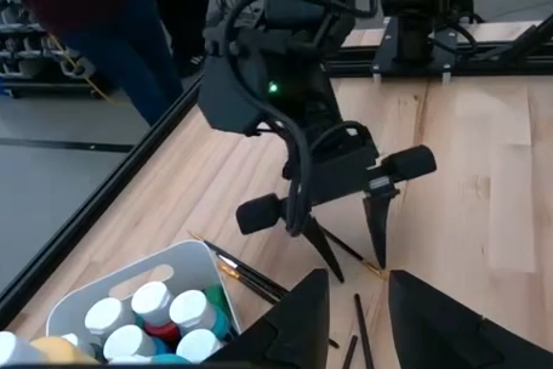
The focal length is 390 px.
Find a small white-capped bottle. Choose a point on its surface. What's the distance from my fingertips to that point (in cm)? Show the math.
Where the fingertips would meet: pixel (361, 290), depth: about 11.0 cm
Small white-capped bottle: pixel (198, 345), depth: about 24.9 cm
Ahead = object depth - fingertip depth = 24.9 - 11.0 = 13.9 cm
Right of the fingertips: about -9.1 cm
Down from the fingertips: about 5.9 cm
Distance = sqrt(ahead^2 + right^2 + down^2) = sqrt(13.9^2 + (-9.1)^2 + 5.9^2) = 17.6 cm
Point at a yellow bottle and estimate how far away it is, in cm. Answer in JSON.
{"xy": [61, 352], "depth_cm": 21.7}
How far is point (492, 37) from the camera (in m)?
0.657
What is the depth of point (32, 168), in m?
2.281
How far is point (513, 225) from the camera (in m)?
0.397
